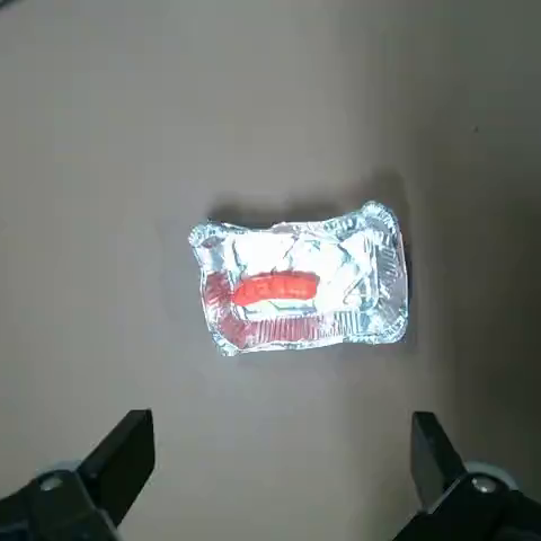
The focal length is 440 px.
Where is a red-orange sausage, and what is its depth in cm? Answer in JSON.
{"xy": [275, 289], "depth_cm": 51.0}
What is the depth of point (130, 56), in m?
0.469
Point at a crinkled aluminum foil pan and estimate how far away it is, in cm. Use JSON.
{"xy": [384, 249], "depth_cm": 48.4}
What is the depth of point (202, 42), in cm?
46.4
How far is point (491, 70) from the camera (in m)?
0.459
